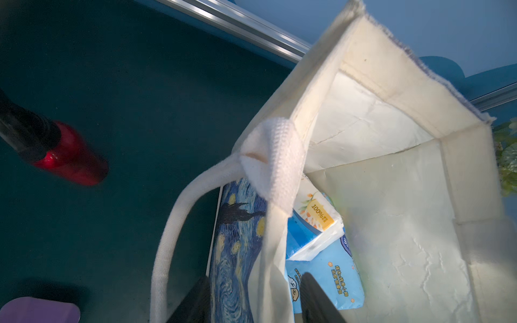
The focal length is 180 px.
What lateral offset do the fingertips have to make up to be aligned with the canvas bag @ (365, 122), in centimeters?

9.7 centimeters to the right.

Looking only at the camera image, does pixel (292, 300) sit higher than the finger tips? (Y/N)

N.

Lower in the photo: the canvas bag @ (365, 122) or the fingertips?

The fingertips.

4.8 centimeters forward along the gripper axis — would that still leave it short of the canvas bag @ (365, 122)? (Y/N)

Y.

